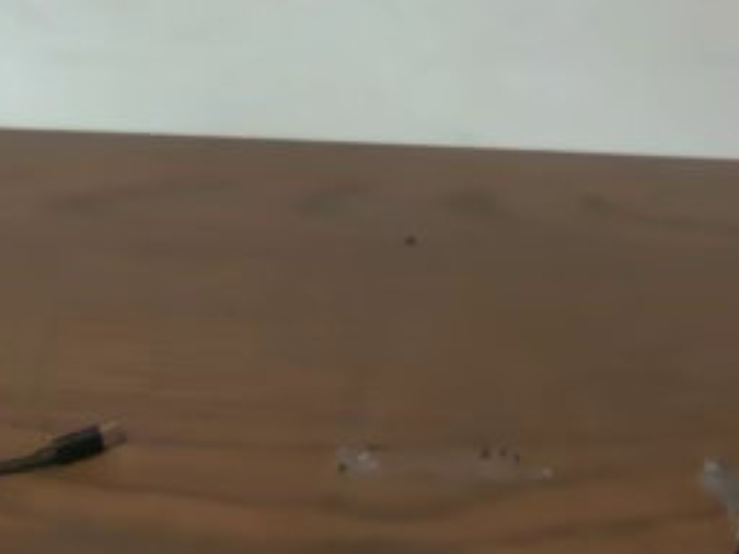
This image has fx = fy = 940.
What is the true 3D distance from the spot at pixel <310, 197> to the spot at pixel <261, 272>? Use a full sentence. -> Measured point to point, the spot at pixel <310, 197> and the spot at pixel <261, 272> are 89 millimetres apart.
How far away does the spot at pixel <261, 272> sit from the point where this was shot? Use a full sentence. -> In this image, the depth of the spot at pixel <261, 272> is roughly 458 millimetres.
Checking: how far is the spot at pixel <310, 197> from my camera right now? Use a full sentence. -> The camera's distance to the spot at pixel <310, 197> comes out to 534 millimetres.
Say which is more distant from the camera: the spot at pixel <304, 341> or the spot at pixel <174, 235>. Use a full sentence. -> Of the spot at pixel <304, 341> and the spot at pixel <174, 235>, the more remote from the camera is the spot at pixel <174, 235>.
Distance of the spot at pixel <463, 486> from the lens? Use a full sentence. -> The camera's distance to the spot at pixel <463, 486> comes out to 347 millimetres.
Could you check which is nearer to the camera, the spot at pixel <408, 477> or the spot at pixel <422, 4>? Use a full sentence. -> Out of the spot at pixel <408, 477> and the spot at pixel <422, 4>, closest to the camera is the spot at pixel <408, 477>.
Please give distance of the spot at pixel <408, 477> from the spot at pixel <304, 341>. Use a full sentence. -> Going straight from the spot at pixel <408, 477> to the spot at pixel <304, 341> covers 91 millimetres.
